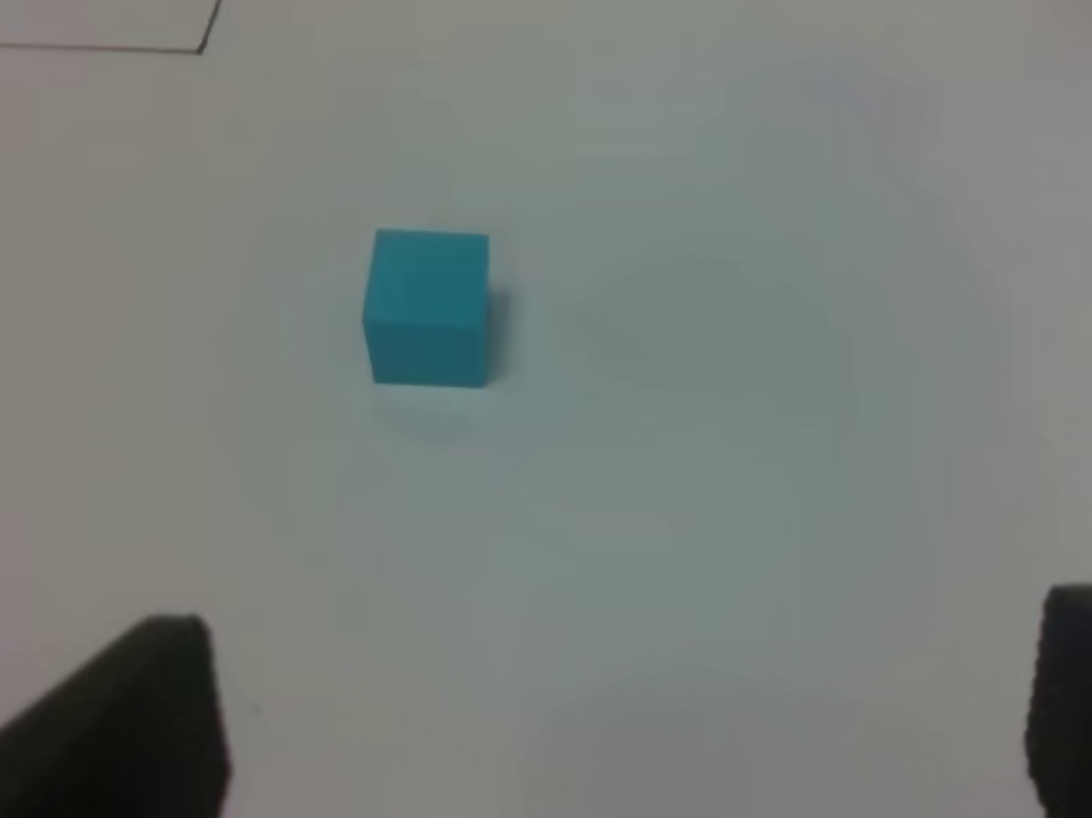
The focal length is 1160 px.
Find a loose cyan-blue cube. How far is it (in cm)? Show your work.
Location: (429, 306)
Endpoints: (425, 231), (425, 384)
Apparent span = 384 - 231 = 153 px
True span: about 5.4 cm
Depth = focal length * true span / apparent span = 1160 * 5.4 / 153 = 40.9 cm
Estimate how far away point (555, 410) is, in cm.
41.5
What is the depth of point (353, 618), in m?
0.364
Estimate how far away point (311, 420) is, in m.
0.408
